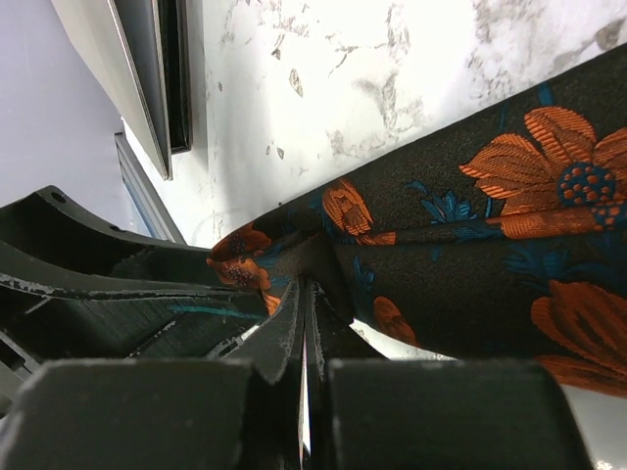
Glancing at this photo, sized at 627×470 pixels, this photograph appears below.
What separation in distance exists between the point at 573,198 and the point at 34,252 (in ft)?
0.689

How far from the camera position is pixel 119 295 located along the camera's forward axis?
0.482ft

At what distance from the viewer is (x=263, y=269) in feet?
0.512

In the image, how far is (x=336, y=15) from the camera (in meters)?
0.117

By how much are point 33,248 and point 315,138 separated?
0.144 meters

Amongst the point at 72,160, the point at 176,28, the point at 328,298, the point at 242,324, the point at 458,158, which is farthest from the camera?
the point at 72,160

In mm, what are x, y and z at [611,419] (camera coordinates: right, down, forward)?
(66, 40, 83)

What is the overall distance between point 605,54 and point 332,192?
0.271ft

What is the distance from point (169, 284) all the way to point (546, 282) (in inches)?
5.30

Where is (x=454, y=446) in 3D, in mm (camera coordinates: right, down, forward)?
(11, 17, 30)

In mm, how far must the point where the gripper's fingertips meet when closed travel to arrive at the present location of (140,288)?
67

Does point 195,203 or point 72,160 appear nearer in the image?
point 195,203

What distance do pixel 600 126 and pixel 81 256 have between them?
21.4cm

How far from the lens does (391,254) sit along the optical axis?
0.115 meters

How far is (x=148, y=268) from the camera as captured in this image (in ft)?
0.662

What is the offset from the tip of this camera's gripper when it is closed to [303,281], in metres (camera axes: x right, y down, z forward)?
(-0.001, -0.004, -0.008)

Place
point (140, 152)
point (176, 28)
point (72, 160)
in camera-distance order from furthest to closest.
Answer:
point (72, 160) → point (140, 152) → point (176, 28)

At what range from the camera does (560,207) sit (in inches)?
2.95

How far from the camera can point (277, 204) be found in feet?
0.609

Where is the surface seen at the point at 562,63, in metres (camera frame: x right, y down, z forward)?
(0.048, -0.033, 0.072)

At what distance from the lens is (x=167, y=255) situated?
0.202m

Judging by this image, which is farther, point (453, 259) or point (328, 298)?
point (328, 298)

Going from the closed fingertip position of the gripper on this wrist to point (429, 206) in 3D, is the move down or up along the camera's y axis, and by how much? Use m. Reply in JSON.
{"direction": "up", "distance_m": 0.029}

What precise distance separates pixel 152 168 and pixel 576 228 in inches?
15.77

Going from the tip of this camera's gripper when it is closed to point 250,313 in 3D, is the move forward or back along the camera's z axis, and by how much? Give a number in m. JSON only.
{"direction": "forward", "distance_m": 0.019}

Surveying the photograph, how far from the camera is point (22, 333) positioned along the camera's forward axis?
0.139 meters

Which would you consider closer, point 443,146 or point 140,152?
point 443,146
